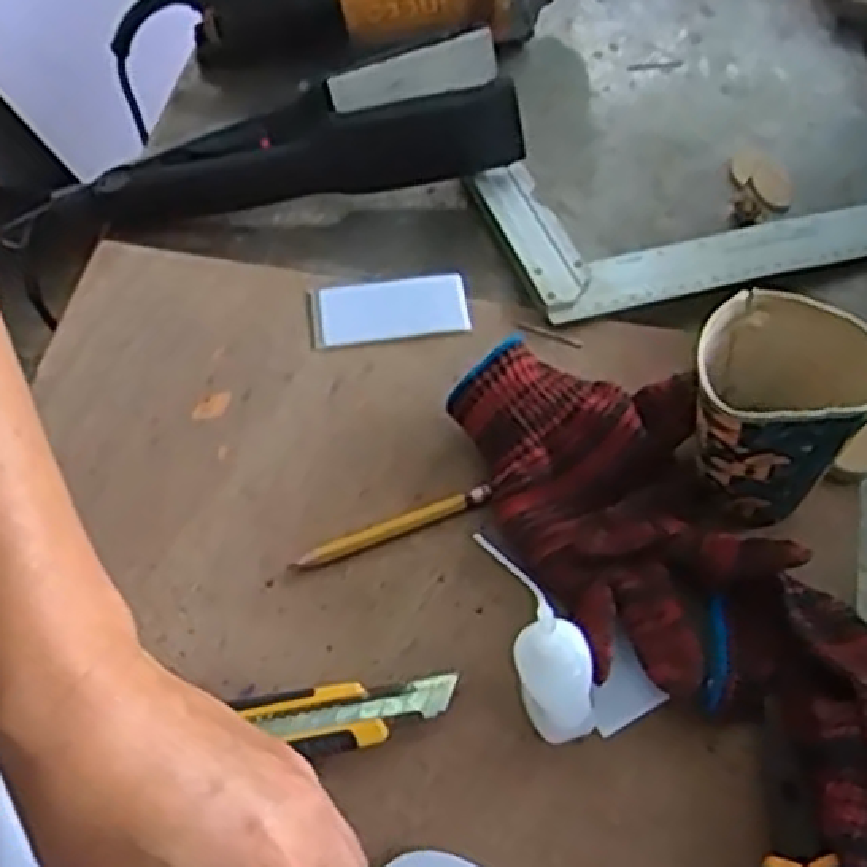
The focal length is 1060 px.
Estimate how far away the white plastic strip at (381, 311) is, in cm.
56.9
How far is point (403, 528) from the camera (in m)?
0.499
